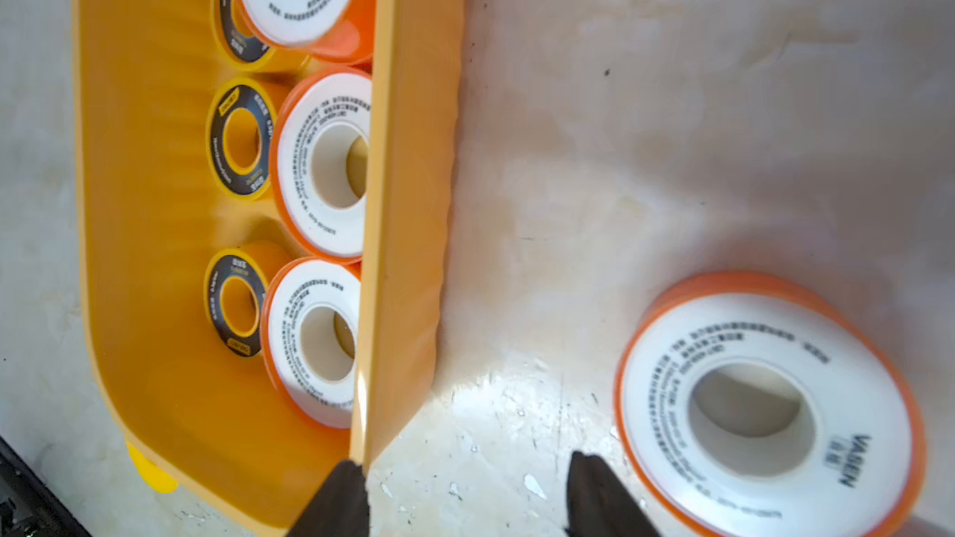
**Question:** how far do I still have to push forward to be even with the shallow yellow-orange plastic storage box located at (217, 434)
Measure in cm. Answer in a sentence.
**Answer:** The fingertips would come level with the shallow yellow-orange plastic storage box located at (217, 434) after a forward move of 8.0 centimetres.

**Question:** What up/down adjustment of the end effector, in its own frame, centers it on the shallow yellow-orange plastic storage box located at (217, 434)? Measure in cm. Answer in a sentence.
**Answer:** The up/down move of the end effector in its own frame that lines it up with the shallow yellow-orange plastic storage box located at (217, 434) is 8.2 centimetres down.

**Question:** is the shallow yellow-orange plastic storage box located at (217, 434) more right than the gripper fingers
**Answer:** No.

